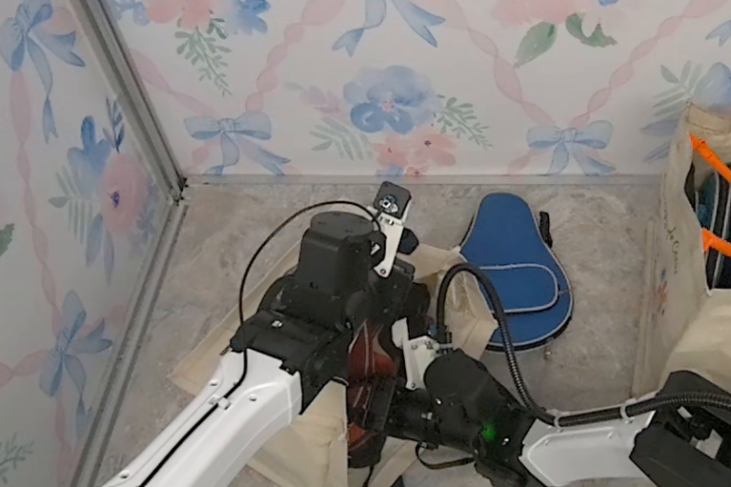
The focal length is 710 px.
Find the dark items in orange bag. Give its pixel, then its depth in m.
(722, 213), 0.932 m
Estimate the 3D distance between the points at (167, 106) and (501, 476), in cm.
80.8
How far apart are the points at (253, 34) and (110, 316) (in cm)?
47.6
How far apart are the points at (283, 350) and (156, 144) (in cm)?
73.9
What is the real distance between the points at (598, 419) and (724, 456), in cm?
11.4
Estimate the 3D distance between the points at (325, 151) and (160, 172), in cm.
28.3
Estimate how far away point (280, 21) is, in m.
1.033
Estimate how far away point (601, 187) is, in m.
1.227
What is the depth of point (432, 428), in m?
0.796
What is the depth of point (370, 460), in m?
0.904
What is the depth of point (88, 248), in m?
1.014
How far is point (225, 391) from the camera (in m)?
0.529
